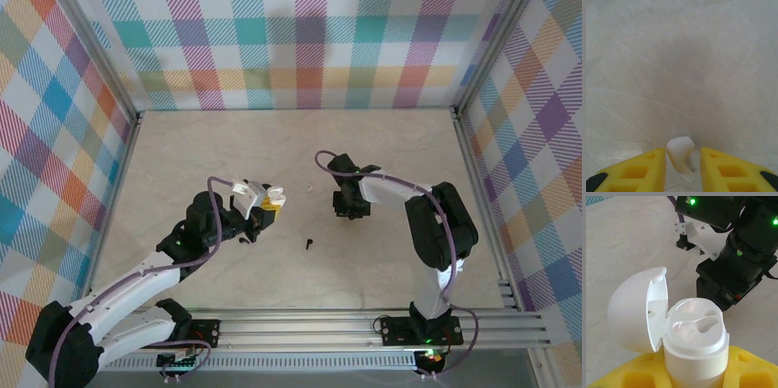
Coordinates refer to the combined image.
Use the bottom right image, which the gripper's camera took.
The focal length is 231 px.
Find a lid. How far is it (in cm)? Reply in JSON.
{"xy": [634, 310], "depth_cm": 6.3}
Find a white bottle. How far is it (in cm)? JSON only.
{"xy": [695, 354], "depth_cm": 6.4}
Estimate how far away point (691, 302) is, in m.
0.088
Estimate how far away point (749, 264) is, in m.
0.270
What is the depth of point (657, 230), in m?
0.534
